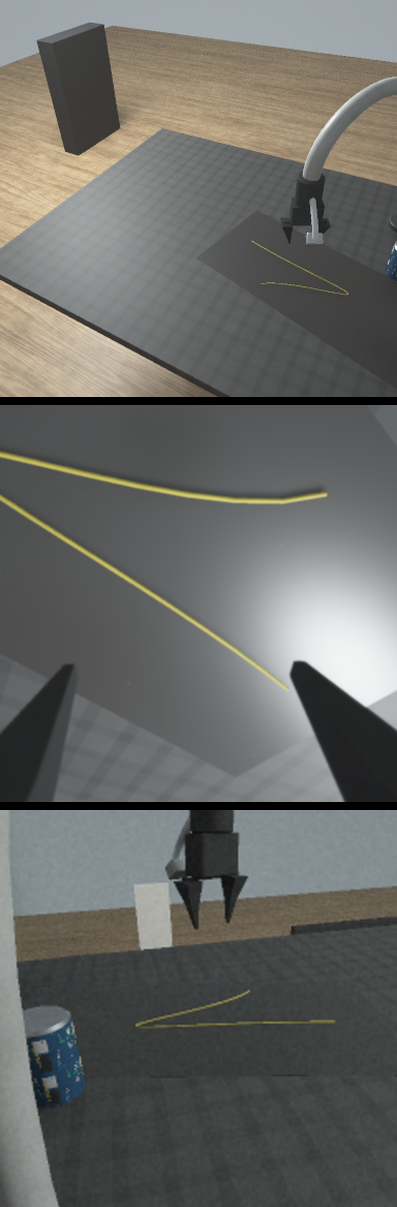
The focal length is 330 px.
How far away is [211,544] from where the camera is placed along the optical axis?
0.24m

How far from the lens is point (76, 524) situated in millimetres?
223

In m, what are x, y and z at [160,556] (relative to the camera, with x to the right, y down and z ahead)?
(-0.030, -0.035, 0.243)

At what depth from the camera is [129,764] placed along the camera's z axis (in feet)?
1.26

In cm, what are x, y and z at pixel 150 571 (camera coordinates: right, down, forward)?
(-3.8, -2.5, 24.9)

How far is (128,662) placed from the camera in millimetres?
295

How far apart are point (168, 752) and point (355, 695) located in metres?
0.21

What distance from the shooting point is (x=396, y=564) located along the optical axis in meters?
0.27

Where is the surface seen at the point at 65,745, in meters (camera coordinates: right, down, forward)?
(-0.156, 0.167, 0.355)

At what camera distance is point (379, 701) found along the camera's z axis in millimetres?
355

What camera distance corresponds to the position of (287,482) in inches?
8.94

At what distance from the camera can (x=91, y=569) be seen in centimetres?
24.2

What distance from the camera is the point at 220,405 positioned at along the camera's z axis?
0.652 feet

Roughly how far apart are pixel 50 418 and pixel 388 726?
8.62 inches

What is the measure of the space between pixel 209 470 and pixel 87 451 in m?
0.08
